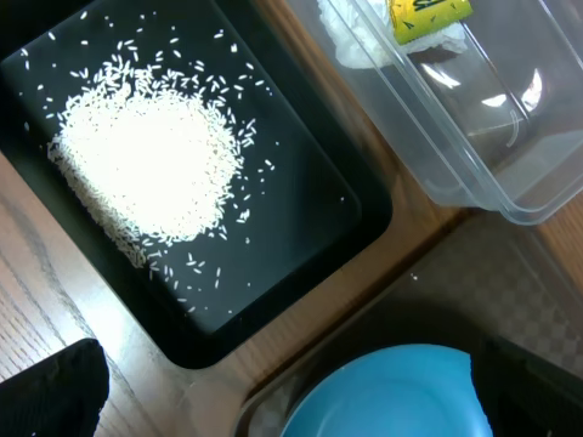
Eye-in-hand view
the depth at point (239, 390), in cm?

29.9

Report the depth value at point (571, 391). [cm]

6.6

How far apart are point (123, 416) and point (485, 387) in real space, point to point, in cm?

27.8

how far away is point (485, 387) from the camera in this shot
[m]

0.092

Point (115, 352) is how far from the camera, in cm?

28.5

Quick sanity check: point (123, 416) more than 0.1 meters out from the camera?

Yes.

